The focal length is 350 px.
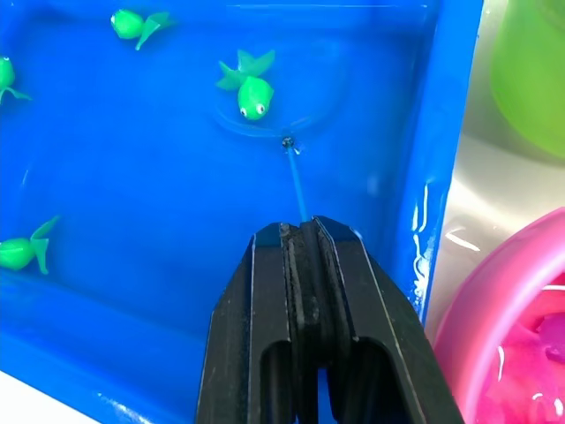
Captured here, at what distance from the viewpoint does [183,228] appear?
0.166m

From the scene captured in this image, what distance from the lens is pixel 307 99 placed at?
16.5 cm

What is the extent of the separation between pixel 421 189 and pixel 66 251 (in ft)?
0.567

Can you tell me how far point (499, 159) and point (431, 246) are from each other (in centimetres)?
9.1

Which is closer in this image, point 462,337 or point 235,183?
point 462,337

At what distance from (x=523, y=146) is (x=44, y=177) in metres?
0.247

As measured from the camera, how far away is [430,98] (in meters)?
0.108

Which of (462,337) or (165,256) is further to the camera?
(165,256)

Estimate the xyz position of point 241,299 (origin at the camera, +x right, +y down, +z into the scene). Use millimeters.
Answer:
(-7, 16, 62)

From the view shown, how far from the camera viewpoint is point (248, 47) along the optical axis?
182 millimetres

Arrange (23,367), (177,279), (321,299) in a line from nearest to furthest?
(321,299), (23,367), (177,279)

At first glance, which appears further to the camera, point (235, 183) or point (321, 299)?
point (235, 183)

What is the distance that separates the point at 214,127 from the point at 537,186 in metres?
0.150

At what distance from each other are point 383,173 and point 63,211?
0.166 m

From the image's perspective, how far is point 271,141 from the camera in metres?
0.165

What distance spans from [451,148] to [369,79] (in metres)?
0.072

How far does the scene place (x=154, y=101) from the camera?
0.189 m

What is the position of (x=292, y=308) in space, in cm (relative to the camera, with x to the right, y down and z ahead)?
(0.2, 1.8, 6.1)

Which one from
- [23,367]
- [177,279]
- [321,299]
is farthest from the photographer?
[177,279]

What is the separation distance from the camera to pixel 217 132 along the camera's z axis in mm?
172

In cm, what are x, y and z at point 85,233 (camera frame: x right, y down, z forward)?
(-10.2, 1.2, 17.8)

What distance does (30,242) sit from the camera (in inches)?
7.06

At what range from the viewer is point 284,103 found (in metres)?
0.169
